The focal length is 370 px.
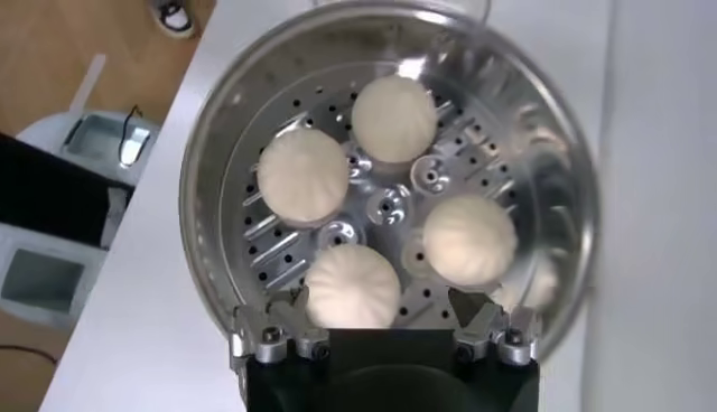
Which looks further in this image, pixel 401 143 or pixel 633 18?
pixel 633 18

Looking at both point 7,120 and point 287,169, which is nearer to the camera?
point 287,169

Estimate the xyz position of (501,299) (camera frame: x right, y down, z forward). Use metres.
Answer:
(0.117, 0.078, 0.309)

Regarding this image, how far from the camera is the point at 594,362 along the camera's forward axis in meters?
0.444

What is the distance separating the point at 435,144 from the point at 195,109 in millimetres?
336

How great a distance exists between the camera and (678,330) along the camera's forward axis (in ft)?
1.380

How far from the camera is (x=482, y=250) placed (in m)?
0.277

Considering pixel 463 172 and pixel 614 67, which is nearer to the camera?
pixel 463 172

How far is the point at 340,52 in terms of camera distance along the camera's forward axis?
1.081ft

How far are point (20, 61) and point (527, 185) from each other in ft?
5.494

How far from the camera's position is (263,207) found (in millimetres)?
315

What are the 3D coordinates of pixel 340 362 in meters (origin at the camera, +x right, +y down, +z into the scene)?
(-0.009, 0.060, 0.143)

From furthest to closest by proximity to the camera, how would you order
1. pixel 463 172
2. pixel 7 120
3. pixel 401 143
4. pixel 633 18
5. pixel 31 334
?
pixel 7 120, pixel 31 334, pixel 633 18, pixel 463 172, pixel 401 143

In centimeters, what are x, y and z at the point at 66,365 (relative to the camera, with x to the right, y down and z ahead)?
(-32.6, 17.4, 40.1)

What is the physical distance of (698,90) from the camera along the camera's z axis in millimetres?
461

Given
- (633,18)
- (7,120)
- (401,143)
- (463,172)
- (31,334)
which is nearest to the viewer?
(401,143)

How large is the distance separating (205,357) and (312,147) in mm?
292

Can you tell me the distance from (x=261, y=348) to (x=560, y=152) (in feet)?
0.843

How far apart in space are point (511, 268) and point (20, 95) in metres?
1.615

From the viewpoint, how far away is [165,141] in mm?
475

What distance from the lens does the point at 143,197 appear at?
45.4cm

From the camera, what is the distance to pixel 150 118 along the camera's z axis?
1.230 metres

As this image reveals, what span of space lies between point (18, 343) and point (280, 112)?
4.172 feet
